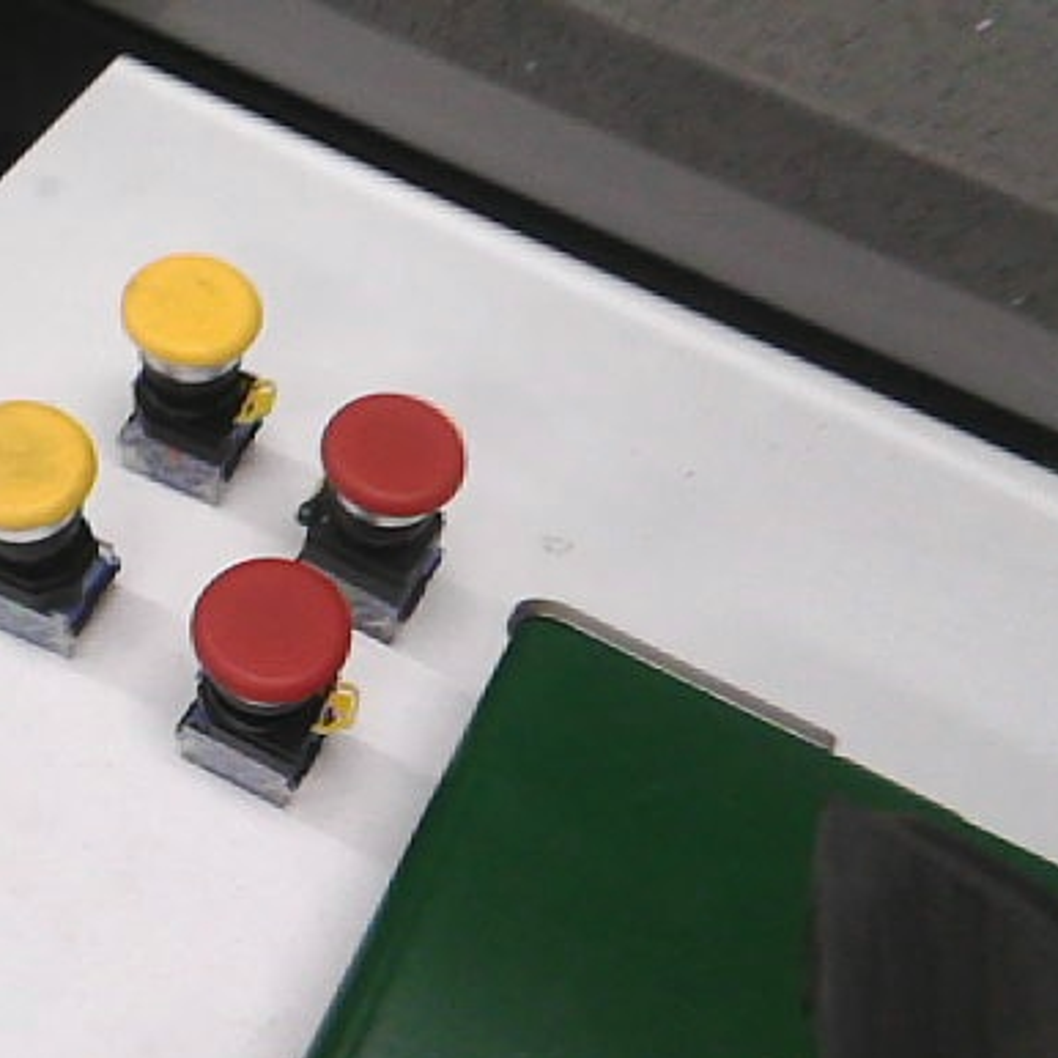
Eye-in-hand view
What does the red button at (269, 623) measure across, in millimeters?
36 millimeters.
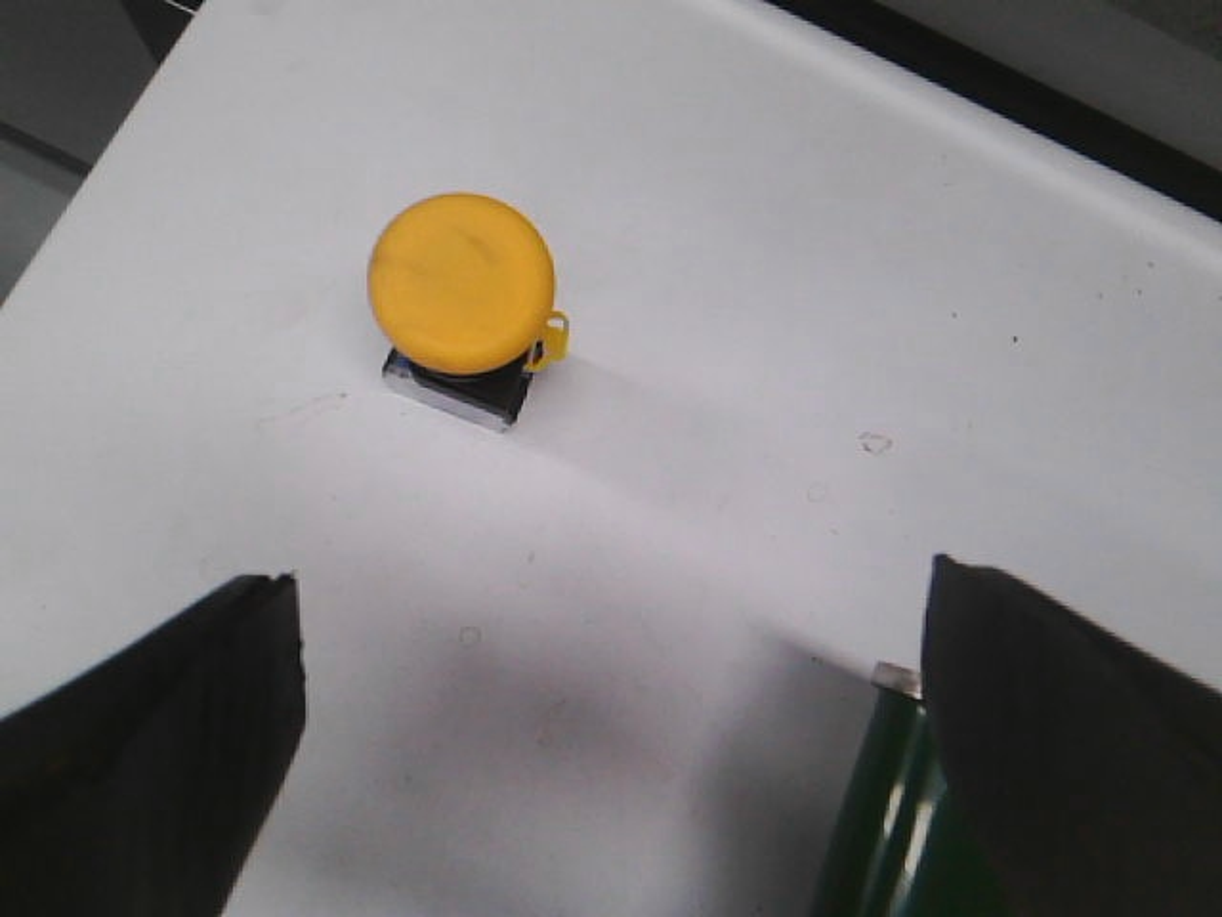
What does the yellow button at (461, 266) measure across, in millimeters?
37 millimeters.
